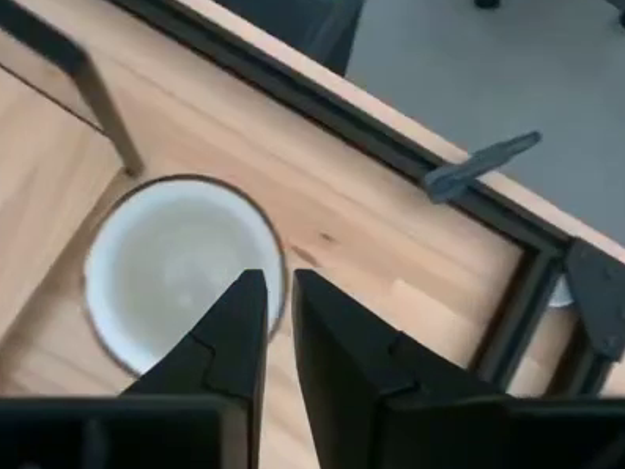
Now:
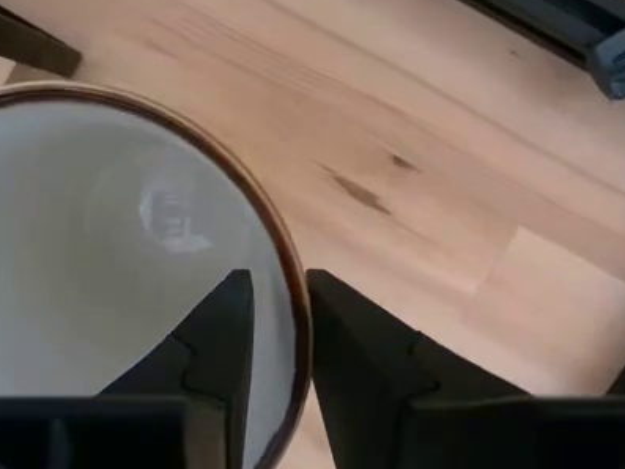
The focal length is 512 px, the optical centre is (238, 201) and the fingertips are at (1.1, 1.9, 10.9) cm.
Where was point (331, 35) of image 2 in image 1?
[286, 163]
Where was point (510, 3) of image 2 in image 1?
[379, 152]
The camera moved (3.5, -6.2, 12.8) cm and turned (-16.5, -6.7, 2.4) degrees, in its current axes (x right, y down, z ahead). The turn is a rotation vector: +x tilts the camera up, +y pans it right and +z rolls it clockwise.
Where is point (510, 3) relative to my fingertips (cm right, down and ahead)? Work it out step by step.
Same point in image 1: (379, 152)
Lens distortion: small
Corrected for the turn = (379, 152) rotated by (16.5, 6.7, -2.4) degrees = (454, -20)
Disparity in x = 454 - 510 = -56 px
Pixels from centre = 454 - 238 = 216 px
Depth = (focal length · move right - pixels from centre · move ahead) / disparity = (512 · 3.5 - 216 · 12.8) / (-56) = (1792 - 2764.8) / (-56) = -972.8 / (-56) = 17.4 cm
Right of the camera ≈ 9.4 cm
Down from the camera ≈ -6.8 cm
Offset = (right, down, depth) - fingertips = (9.4, -6.8, 17.4) - (1.1, 1.9, 10.9) = (8.3, -8.7, 6.5) cm
Is that point where the fingertips would close? no
